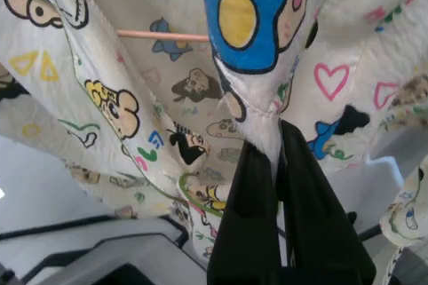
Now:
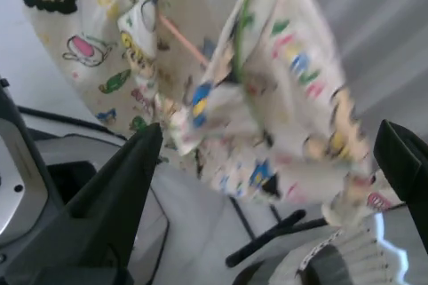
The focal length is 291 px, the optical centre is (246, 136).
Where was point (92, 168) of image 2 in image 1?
[136, 270]
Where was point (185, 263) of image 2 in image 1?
out of view
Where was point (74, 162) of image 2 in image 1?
[114, 271]
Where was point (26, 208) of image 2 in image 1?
out of view
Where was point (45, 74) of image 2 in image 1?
[55, 183]
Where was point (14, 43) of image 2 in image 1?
[16, 166]
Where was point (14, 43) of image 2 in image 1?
[16, 167]
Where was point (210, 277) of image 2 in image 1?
out of view
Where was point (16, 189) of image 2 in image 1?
out of view
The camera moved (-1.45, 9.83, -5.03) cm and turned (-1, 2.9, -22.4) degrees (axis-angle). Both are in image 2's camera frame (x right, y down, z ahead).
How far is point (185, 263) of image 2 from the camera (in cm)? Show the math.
Same point in image 1: out of view, so can't triangulate
Depth: about 100.5 cm
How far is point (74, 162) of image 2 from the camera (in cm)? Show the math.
Same point in image 1: (114, 271)
Lens distortion: small
Corrected for the turn = (114, 271) rotated by (1, -2.9, 22.4) degrees = (55, 204)
Parallax in y = 204 - 162 = 42 px
Pixels from centre = 204 - 136 = 68 px
Depth = (focal length * move down - pixels from centre * move ahead) / parallax = (291 * 9.83 - 68 * (-5.03)) / 42 = (2860.53 - (-342.04)) / 42 = 3202.57 / 42 = 76.3 cm
